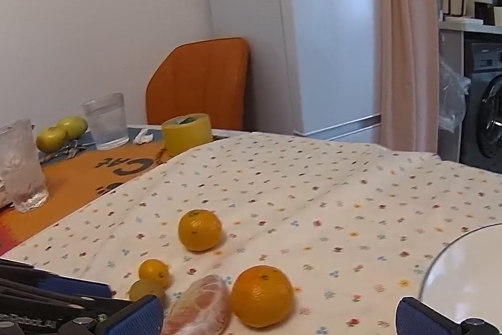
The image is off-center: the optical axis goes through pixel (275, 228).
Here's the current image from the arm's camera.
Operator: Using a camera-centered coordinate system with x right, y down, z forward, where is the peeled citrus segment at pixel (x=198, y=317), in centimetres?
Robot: (-5.2, 6.9, 22.6)
